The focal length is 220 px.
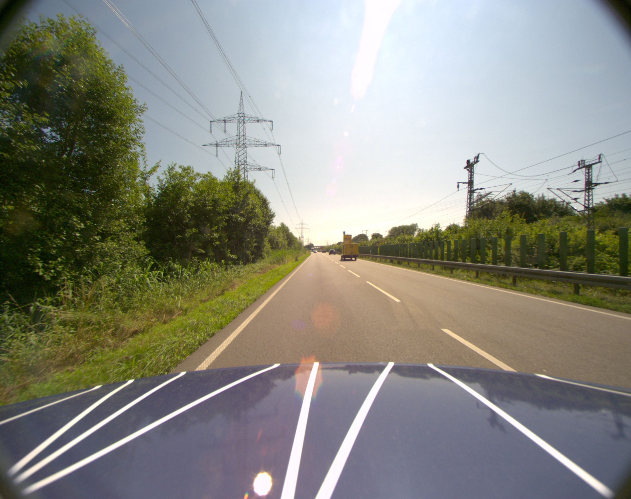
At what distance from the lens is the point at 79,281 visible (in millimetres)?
5804

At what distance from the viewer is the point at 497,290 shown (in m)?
8.38

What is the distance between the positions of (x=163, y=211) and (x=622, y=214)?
48.3 metres

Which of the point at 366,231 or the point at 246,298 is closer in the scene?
the point at 246,298

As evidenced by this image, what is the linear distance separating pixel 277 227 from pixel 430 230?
24308 mm

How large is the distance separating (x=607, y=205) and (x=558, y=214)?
34.9ft

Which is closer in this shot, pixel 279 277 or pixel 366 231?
pixel 279 277

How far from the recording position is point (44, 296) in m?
5.15

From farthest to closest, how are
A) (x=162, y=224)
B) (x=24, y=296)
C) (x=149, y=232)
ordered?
(x=162, y=224), (x=149, y=232), (x=24, y=296)

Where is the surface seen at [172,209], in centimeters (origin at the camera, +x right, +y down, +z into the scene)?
(-712, -210, 1092)

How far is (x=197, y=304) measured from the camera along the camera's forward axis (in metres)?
7.18

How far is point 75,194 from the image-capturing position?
562cm

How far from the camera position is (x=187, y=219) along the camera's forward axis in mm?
10168

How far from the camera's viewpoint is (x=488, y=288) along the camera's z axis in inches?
348

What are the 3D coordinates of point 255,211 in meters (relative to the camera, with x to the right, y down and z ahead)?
(-5.07, -3.33, 18.29)

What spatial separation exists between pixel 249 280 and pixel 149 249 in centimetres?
504

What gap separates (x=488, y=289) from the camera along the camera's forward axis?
8.50m

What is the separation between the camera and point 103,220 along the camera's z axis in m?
6.30

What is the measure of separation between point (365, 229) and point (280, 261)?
56.2 meters

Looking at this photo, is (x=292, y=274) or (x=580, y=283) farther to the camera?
(x=292, y=274)

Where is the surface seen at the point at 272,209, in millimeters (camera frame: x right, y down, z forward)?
(-5125, -4963, 25777)

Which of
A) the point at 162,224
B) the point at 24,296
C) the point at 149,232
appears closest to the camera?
the point at 24,296

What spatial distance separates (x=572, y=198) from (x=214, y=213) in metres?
35.5
